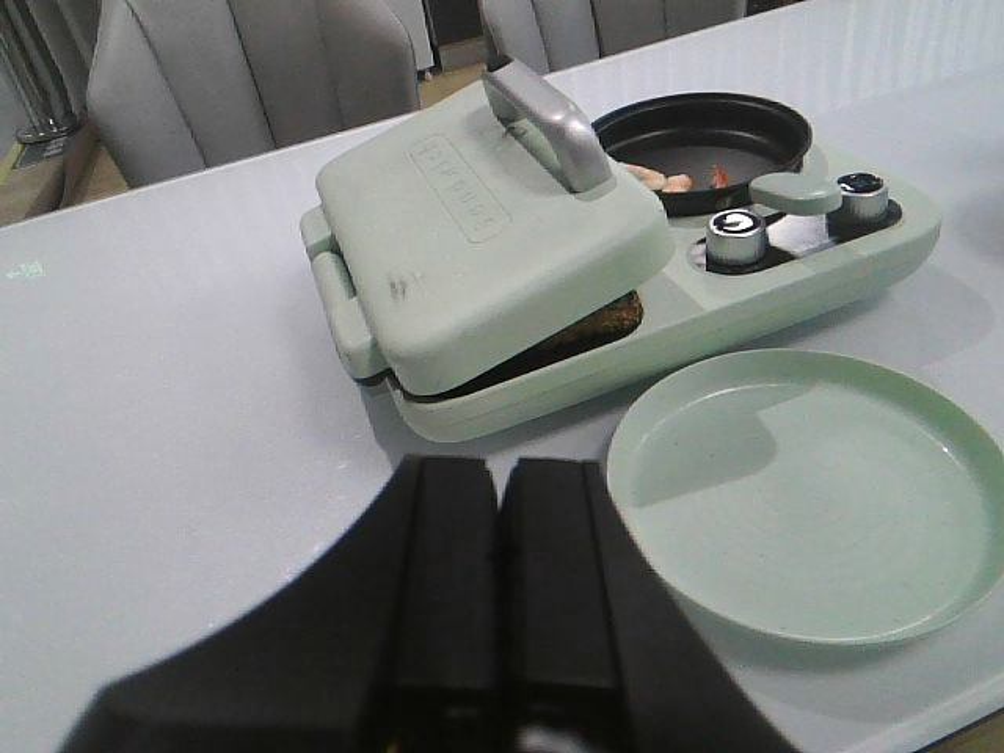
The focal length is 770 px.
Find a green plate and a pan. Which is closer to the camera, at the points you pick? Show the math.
Green plate: pixel (810, 494), depth ≈ 38.2 cm
Pan: pixel (741, 134), depth ≈ 59.5 cm
Compare the depths: 38.2 < 59.5
Closer to the camera: green plate
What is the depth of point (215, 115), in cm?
125.4
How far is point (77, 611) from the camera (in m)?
0.404
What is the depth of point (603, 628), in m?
0.077
